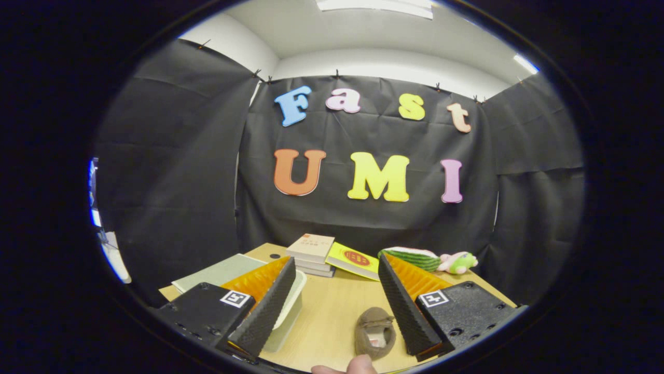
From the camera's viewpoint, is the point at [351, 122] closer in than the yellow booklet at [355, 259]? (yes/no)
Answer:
No.
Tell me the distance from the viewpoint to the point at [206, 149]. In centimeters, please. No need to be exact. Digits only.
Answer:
72
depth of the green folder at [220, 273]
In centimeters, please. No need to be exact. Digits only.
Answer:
30
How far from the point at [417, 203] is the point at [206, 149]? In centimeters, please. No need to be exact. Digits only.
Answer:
127
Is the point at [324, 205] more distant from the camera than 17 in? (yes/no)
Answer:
Yes.
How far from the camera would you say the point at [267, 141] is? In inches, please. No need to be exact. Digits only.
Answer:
38
